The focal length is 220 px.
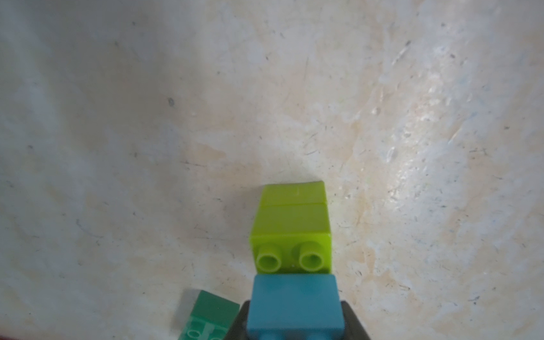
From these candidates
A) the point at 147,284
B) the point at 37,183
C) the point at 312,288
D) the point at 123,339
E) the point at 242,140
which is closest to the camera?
the point at 312,288

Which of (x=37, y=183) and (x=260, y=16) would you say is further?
(x=37, y=183)

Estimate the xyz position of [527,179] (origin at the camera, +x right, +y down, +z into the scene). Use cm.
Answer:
(11.9, 0.4, 9.1)

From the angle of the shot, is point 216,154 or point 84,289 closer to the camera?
point 216,154

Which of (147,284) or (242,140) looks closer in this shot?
(242,140)

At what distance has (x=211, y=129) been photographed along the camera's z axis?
99mm

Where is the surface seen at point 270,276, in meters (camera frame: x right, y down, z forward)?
(0.000, 0.037, 0.078)

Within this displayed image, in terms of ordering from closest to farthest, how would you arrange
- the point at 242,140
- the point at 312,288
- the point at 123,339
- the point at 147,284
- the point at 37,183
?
the point at 312,288 < the point at 242,140 < the point at 37,183 < the point at 147,284 < the point at 123,339

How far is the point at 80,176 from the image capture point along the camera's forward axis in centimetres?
11.8

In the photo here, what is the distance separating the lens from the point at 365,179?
0.330 feet

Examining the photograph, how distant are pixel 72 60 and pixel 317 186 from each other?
0.110 metres

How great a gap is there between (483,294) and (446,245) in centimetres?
5.5

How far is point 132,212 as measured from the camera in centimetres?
12.6

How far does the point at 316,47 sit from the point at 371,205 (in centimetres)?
7.3

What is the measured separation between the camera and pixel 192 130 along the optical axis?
10.0cm

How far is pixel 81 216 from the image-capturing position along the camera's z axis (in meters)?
0.131

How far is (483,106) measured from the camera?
0.265ft

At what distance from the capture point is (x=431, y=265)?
11.9cm

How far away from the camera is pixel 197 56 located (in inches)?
3.44

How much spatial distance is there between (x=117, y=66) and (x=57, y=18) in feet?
0.070

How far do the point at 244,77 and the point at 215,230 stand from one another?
7.9cm

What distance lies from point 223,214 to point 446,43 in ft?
0.389

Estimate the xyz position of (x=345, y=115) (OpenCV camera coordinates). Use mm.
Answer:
(31, -21, 90)
